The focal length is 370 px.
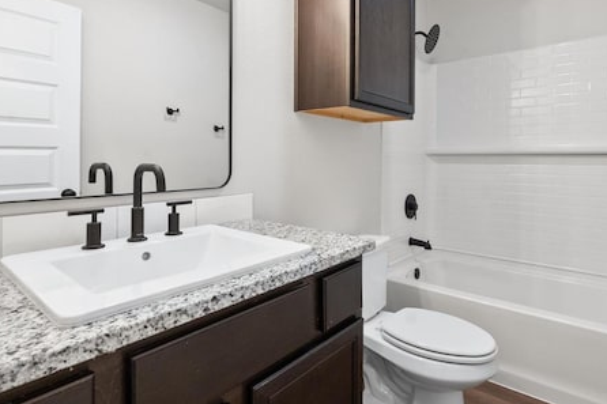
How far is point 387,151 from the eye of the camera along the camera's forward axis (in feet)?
7.96

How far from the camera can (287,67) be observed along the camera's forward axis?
1.66 metres

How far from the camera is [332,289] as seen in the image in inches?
39.3

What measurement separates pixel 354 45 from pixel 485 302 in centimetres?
150

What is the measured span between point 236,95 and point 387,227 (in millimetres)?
1412

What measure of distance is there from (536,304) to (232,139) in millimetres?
2218

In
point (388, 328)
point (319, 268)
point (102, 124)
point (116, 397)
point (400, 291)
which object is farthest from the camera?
point (400, 291)

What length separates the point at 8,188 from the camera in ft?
3.19

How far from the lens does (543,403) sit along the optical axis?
1.86 metres

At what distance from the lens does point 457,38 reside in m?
2.72

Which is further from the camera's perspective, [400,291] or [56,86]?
[400,291]

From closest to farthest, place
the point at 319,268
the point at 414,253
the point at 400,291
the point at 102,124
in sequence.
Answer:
the point at 319,268
the point at 102,124
the point at 400,291
the point at 414,253

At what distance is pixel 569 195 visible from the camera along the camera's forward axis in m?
2.34

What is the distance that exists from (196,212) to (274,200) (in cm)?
40

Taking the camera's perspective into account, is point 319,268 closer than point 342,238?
Yes

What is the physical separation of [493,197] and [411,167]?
617 millimetres

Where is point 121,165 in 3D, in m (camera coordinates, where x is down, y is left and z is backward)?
(-0.12, 0.56, -1.17)

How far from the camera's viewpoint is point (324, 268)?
0.96 m

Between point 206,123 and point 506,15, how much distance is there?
2.36 metres

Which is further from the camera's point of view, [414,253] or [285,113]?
[414,253]

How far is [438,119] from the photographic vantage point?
2.90m

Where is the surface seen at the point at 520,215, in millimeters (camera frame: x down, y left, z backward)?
(88, -1508, -2539)

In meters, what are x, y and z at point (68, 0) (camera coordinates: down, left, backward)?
(-0.57, 0.66, -1.03)
